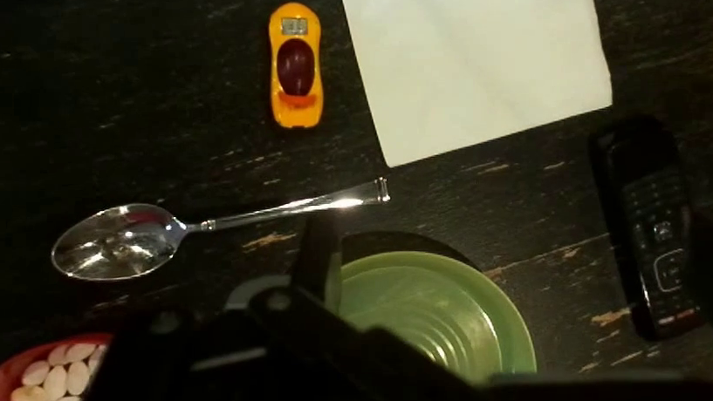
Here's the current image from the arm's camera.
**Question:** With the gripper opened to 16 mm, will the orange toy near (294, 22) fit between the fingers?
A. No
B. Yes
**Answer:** A

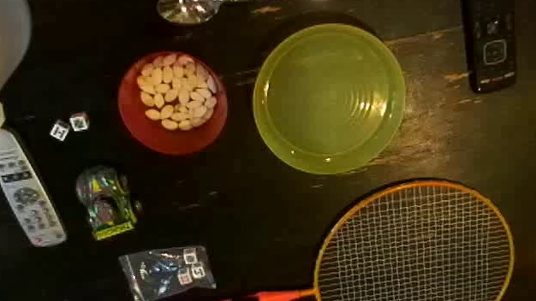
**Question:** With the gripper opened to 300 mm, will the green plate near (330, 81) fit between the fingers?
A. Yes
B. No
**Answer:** A

